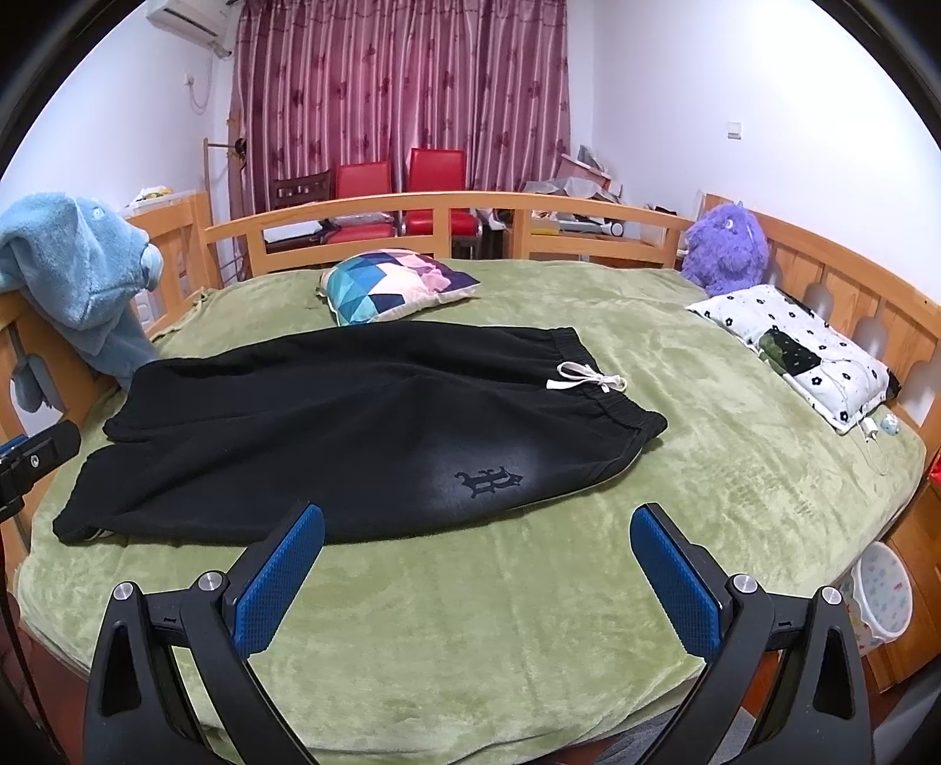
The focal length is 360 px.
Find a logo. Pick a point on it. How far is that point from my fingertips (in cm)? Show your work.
Where the fingertips would meet: pixel (481, 500), depth ~ 12.9 cm
Logo: pixel (489, 480), depth ~ 41.1 cm
Forward = object depth - fingertip depth = 41.1 - 12.9 = 28.2 cm
Right of the fingertips ~ 1.2 cm
Down from the fingertips ~ 5.5 cm
Distance = sqrt(forward**2 + right**2 + down**2) = sqrt(28.2**2 + 1.2**2 + 5.5**2) = 28.8 cm
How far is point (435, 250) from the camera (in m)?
1.15
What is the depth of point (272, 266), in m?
1.06
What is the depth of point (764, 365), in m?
0.72
